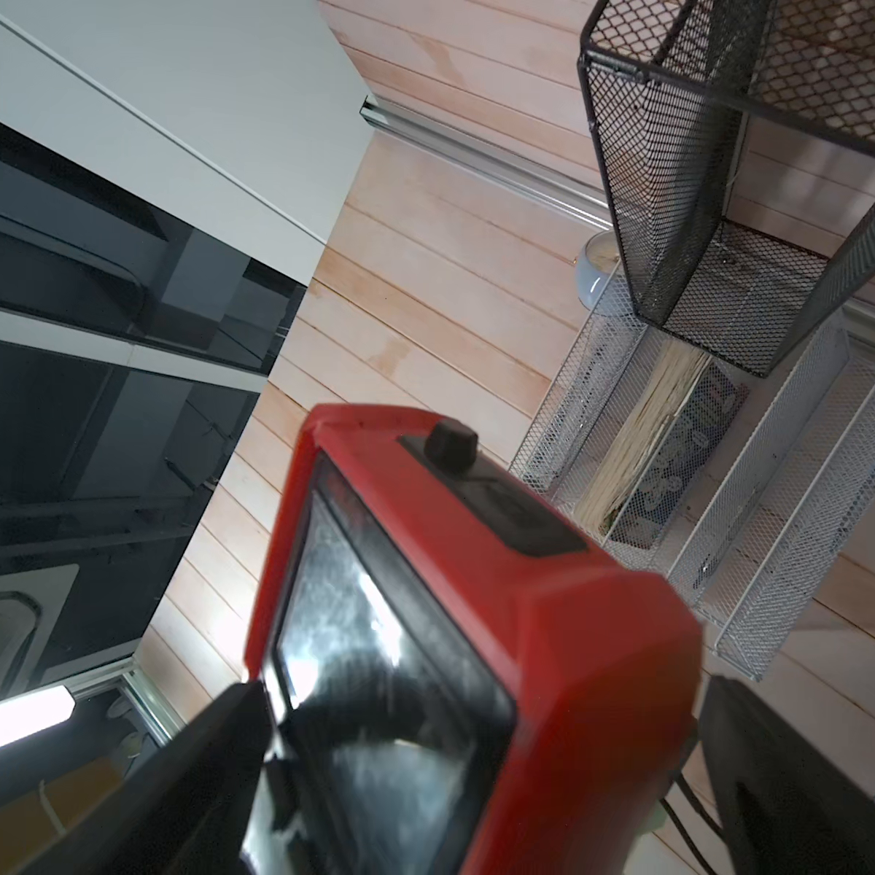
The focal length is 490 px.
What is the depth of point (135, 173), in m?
1.372
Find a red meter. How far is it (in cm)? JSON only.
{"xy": [416, 660], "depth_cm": 6.7}
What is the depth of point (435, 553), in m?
0.067
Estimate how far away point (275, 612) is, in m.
0.094
